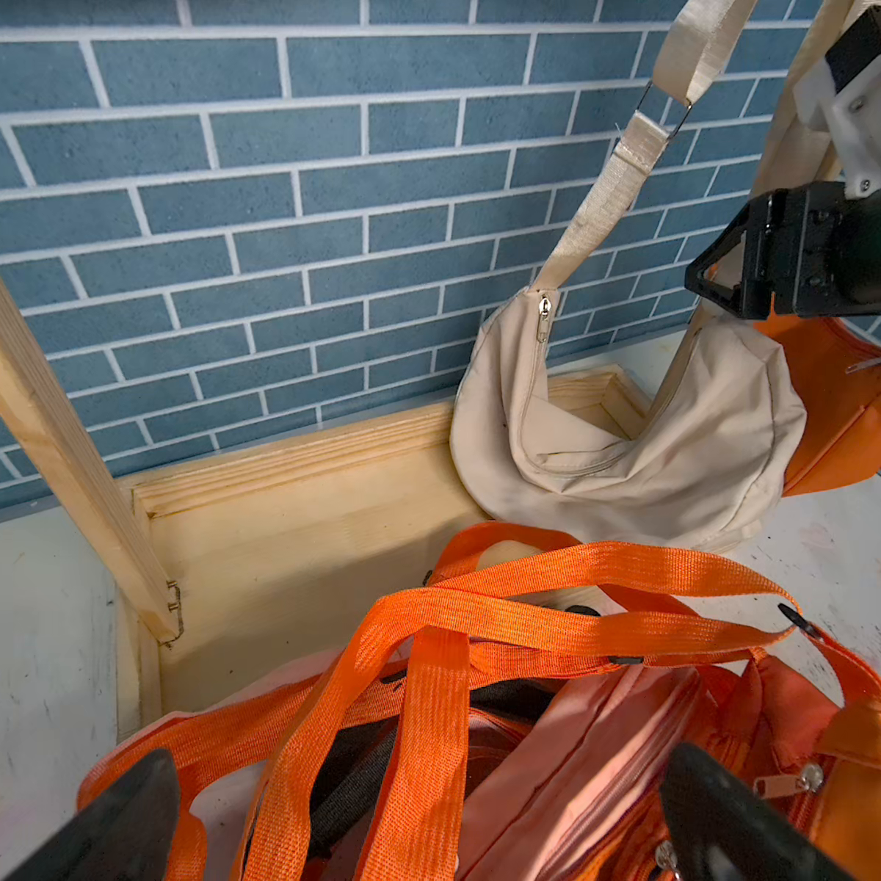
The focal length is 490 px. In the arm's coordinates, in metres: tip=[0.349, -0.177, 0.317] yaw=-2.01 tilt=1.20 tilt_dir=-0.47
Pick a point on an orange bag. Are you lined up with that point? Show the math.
Orange bag: pixel (853, 419)
Going straight down, the gripper lands at: (387, 857)
Error right in the image ≈ 0.316 m
Error up in the image ≈ 0.232 m
Image right, in the arm's axes = (cos(yaw), sin(yaw)) = (cos(-2.01), sin(-2.01)) = (-0.425, -0.905)
Image up, in the arm's axes = (-sin(yaw), cos(yaw)) = (0.905, -0.425)
Move = error right × image right + error up × image up = 0.316 × (-0.425, -0.905) + 0.232 × (0.905, -0.425) = (0.076, -0.385) m
New position = tip + move = (0.349, -0.177) + (0.076, -0.385) = (0.425, -0.562) m
Distance to move = √(0.076² + (-0.385)²) = 0.392 m
Lined up (within 0.02 m)? 0.392 ≥ 0.02, so no
